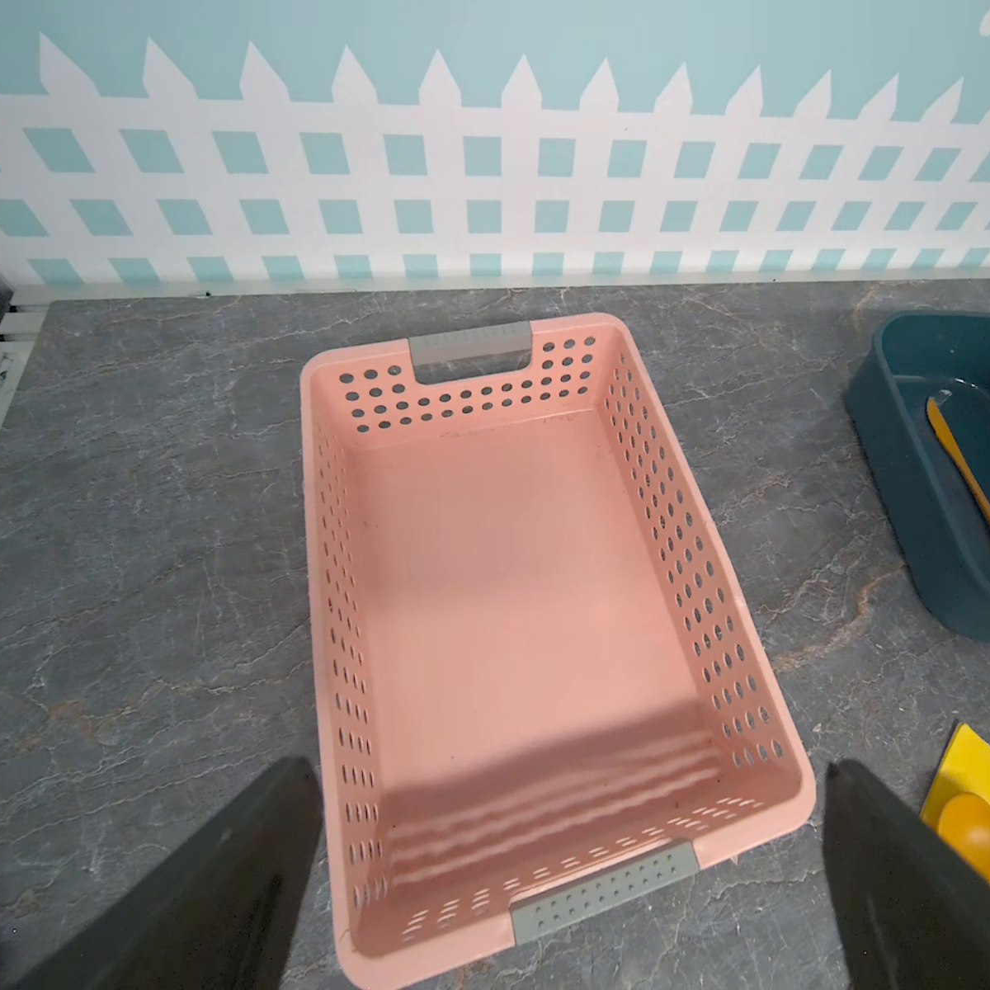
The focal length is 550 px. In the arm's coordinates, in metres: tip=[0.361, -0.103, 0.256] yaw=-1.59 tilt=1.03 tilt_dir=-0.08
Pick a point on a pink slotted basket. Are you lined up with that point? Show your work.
Pink slotted basket: at (314, 514)
Where the gripper would land if lowered straight down: (516, 836)
Offset right in the picture ≈ -0.114 m
Offset up in the picture ≈ 0.133 m
Picture right, in the arm's axes = (cos(yaw), sin(yaw)) = (cos(-1.59), sin(-1.59)) = (-0.019, -1.000)
Picture up, in the arm's axes = (-sin(yaw), cos(yaw)) = (1.000, -0.019)
Move = offset right × picture right + offset up × picture up = -0.114 × (-0.019, -1.000) + 0.133 × (1.000, -0.019) = (0.135, 0.111) m
New position = tip + move = (0.361, -0.103) + (0.135, 0.111) = (0.496, 0.008) m
Distance to move = √(0.135² + 0.111²) = 0.175 m
Lined up (within 0.02 m)? 0.175 ≥ 0.02, so no
